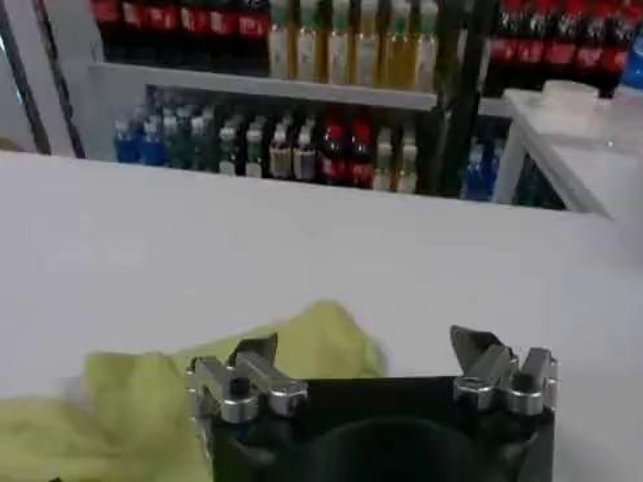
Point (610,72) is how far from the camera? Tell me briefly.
The z-distance from the camera to point (610,72) is 39.5 in.
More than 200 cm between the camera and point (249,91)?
no
